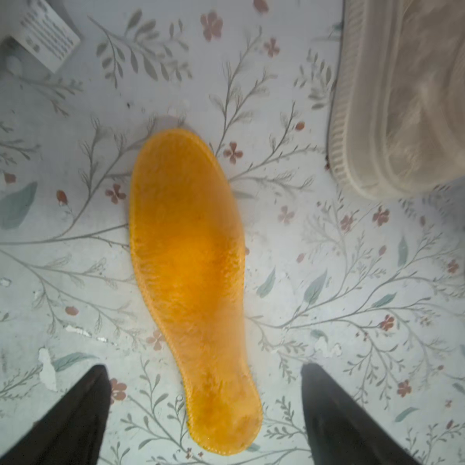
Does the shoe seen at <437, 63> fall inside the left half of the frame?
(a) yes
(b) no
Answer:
b
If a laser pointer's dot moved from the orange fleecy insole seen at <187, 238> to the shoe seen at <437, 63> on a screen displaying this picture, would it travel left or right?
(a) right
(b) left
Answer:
a
